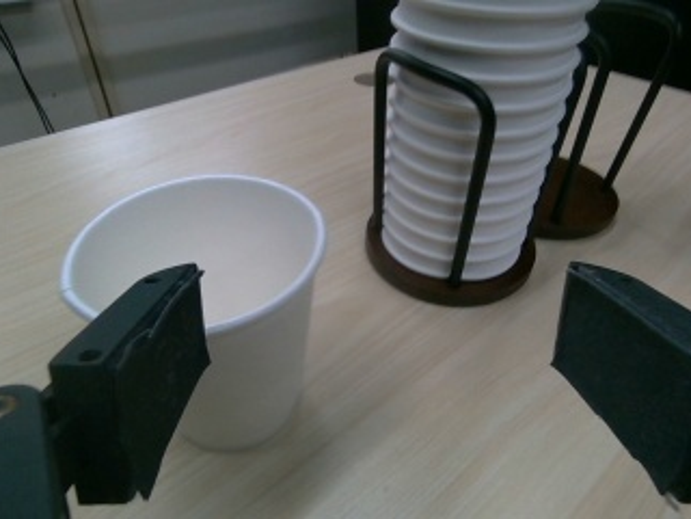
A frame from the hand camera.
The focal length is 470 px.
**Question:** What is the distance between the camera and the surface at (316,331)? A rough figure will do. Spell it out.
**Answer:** twenty-six centimetres

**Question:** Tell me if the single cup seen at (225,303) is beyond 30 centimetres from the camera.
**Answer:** no

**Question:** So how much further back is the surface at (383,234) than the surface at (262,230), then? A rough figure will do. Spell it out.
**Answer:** nine centimetres

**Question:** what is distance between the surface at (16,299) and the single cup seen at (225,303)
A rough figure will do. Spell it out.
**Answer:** fourteen centimetres

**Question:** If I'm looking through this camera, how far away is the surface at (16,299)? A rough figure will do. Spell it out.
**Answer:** twenty-seven centimetres

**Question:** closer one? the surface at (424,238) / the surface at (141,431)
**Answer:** the surface at (141,431)

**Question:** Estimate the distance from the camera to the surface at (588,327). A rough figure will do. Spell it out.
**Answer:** nine centimetres

